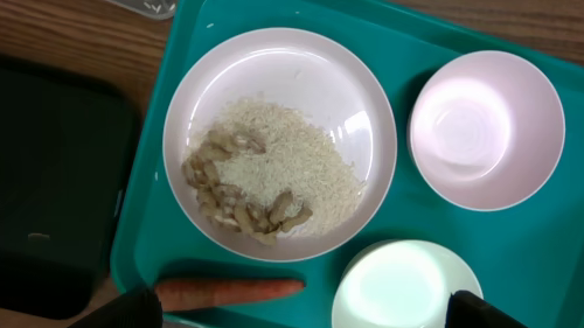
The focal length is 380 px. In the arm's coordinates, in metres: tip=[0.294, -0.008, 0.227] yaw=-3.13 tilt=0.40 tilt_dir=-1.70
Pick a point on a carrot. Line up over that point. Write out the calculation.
Carrot: at (185, 293)
Spot straight below the gripper: (288, 198)
Offset right in the image ≈ -0.082 m
Offset up in the image ≈ -0.075 m
Image right, in the arm's axes = (cos(yaw), sin(yaw)) = (cos(-3.13), sin(-3.13)) = (-1.000, -0.012)
Image up, in the arm's axes = (-sin(yaw), cos(yaw)) = (0.012, -1.000)
Move = offset right * image right + offset up * image up = -0.082 * (-1.000, -0.012) + (-0.075) * (0.012, -1.000) = (0.081, 0.076) m
Target = tip + move = (0.294, -0.008) + (0.081, 0.076) = (0.375, 0.068) m
Length of the move = sqrt(0.081^2 + 0.076^2) = 0.111 m
Lined up before the move (within 0.02 m)? 0.111 >= 0.02, so no
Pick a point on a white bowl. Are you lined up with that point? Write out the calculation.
White bowl: at (486, 133)
Spot straight below the gripper: (288, 198)
Offset right in the image ≈ 0.170 m
Offset up in the image ≈ 0.054 m
Image right, in the arm's axes = (cos(yaw), sin(yaw)) = (cos(-3.13), sin(-3.13)) = (-1.000, -0.012)
Image up, in the arm's axes = (-sin(yaw), cos(yaw)) = (0.012, -1.000)
Move = offset right * image right + offset up * image up = 0.170 * (-1.000, -0.012) + 0.054 * (0.012, -1.000) = (-0.169, -0.056) m
Target = tip + move = (0.294, -0.008) + (-0.169, -0.056) = (0.125, -0.064) m
Length of the move = sqrt((-0.169)^2 + (-0.056)^2) = 0.178 m
Lined up (within 0.02 m)? 0.178 >= 0.02, so no
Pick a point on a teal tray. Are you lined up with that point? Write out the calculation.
Teal tray: at (535, 246)
Spot straight below the gripper: (288, 198)
Offset right in the image ≈ 0.222 m
Offset up in the image ≈ -0.047 m
Image right, in the arm's axes = (cos(yaw), sin(yaw)) = (cos(-3.13), sin(-3.13)) = (-1.000, -0.012)
Image up, in the arm's axes = (-sin(yaw), cos(yaw)) = (0.012, -1.000)
Move = offset right * image right + offset up * image up = 0.222 * (-1.000, -0.012) + (-0.047) * (0.012, -1.000) = (-0.223, 0.044) m
Target = tip + move = (0.294, -0.008) + (-0.223, 0.044) = (0.071, 0.036) m
Length of the move = sqrt((-0.223)^2 + 0.044^2) = 0.227 m
Lined up (within 0.02 m)? 0.227 >= 0.02, so no
